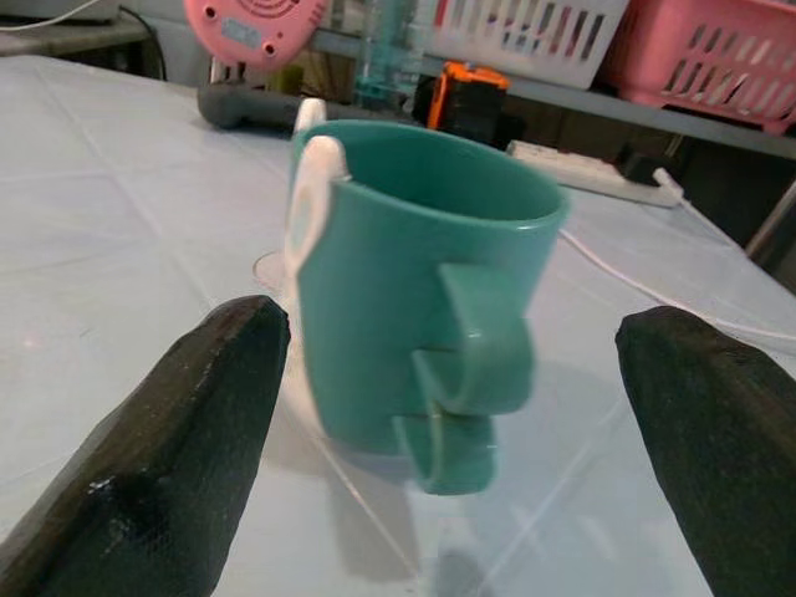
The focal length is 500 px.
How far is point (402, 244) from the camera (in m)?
0.117
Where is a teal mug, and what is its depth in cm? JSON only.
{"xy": [418, 245], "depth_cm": 11.7}
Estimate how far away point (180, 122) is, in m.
0.436
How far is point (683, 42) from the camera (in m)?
0.537
